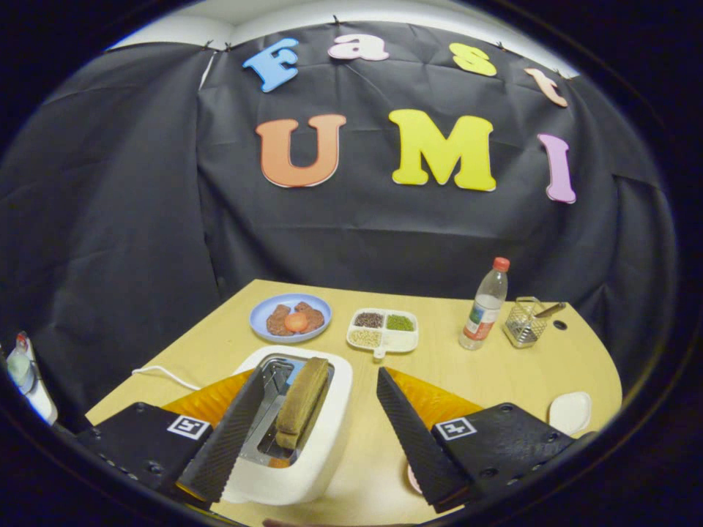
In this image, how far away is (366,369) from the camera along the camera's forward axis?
16.19 inches

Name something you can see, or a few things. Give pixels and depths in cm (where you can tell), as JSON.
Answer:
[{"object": "white toaster", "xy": [324, 458]}, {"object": "small white dish", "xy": [569, 412]}, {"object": "wooden table", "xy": [492, 373], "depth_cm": 37.0}, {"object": "white cable", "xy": [181, 382]}, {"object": "clear bottle", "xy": [485, 307]}, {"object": "blue plate", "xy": [262, 311], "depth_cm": 57.3}]

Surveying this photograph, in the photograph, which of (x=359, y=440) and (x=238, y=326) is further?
(x=238, y=326)

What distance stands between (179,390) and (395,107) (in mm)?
1052

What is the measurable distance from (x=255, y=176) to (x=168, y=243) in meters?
0.423

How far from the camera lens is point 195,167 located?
26.90 inches

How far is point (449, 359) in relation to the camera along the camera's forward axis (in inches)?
17.02

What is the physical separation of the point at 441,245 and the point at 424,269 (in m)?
0.114

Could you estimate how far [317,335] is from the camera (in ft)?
1.674

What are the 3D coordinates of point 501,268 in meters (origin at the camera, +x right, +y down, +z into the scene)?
(0.287, 0.009, 0.384)

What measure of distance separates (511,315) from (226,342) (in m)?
0.692

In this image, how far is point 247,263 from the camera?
86.4cm

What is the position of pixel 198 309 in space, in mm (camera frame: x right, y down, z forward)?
(-615, 213, 796)

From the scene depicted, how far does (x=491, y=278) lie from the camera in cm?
40.4

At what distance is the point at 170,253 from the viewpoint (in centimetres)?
65.8

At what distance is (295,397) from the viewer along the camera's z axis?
13.4cm

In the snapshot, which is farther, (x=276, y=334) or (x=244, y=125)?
(x=244, y=125)

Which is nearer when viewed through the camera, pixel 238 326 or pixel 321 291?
pixel 238 326
